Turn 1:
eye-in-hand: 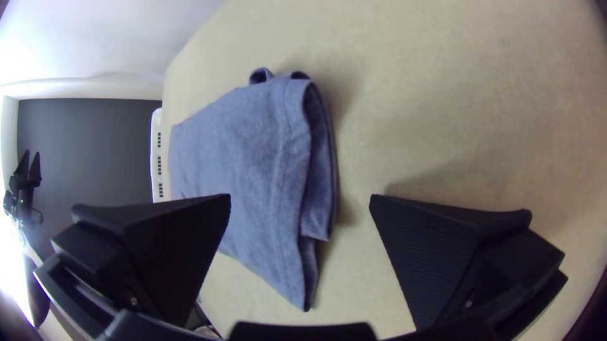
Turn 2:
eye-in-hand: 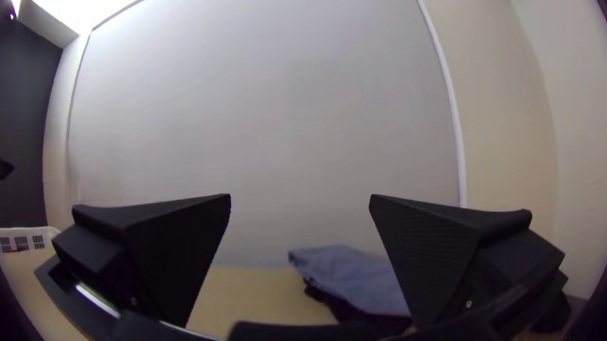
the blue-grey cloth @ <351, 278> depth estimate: 342 mm
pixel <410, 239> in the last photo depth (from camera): 68 mm
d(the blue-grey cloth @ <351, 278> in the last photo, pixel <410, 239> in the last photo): 352 mm
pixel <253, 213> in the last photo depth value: 638 mm
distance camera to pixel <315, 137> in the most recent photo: 660 mm
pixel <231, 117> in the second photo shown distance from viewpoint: 680 mm
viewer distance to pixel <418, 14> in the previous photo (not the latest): 94 mm
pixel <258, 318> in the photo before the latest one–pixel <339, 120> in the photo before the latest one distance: 291 mm
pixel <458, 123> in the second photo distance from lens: 629 mm
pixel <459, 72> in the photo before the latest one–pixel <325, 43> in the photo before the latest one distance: 93 mm
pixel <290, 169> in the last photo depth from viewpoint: 652 mm
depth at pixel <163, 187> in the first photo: 636 mm
